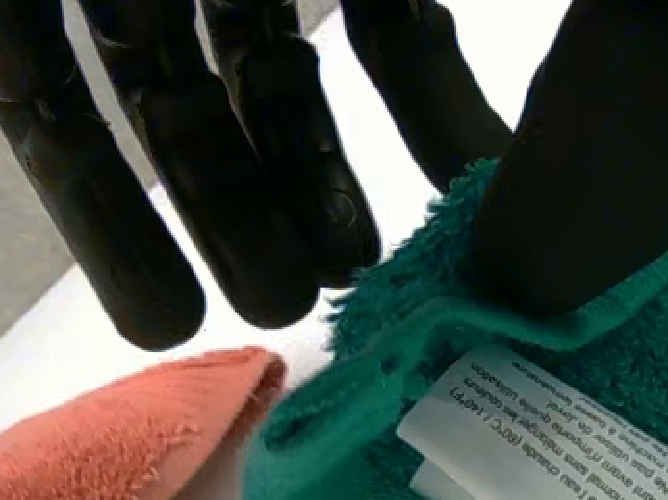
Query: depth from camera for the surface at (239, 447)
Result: I'd estimate 23.0 cm.
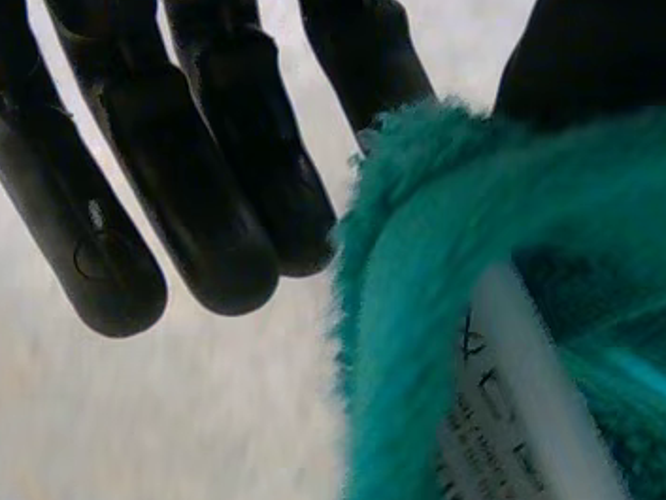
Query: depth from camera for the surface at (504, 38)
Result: I'd estimate 95.2 cm.
